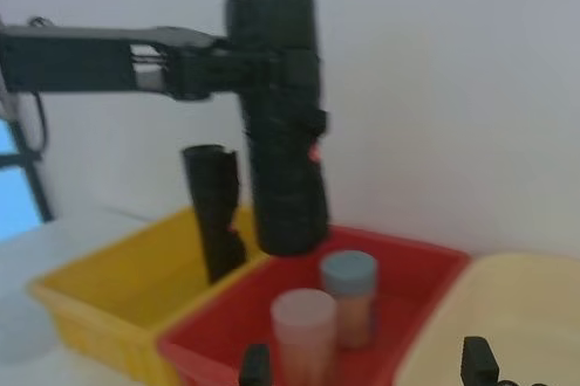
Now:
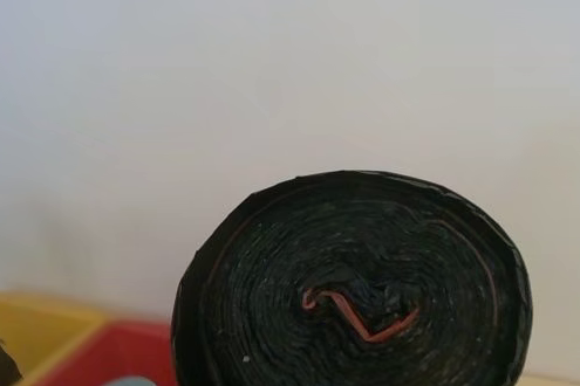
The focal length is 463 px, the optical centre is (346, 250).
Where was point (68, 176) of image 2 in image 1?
hidden
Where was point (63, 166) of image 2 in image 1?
hidden
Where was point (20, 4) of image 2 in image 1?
out of view
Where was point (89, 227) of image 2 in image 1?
hidden
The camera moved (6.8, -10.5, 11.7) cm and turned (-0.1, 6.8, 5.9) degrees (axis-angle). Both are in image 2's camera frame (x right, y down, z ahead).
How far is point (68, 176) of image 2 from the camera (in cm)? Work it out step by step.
In image 1: hidden, so can't triangulate
Estimated depth ~ 43.6 cm
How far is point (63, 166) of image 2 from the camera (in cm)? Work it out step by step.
In image 1: hidden, so can't triangulate
Estimated depth ~ 43.1 cm
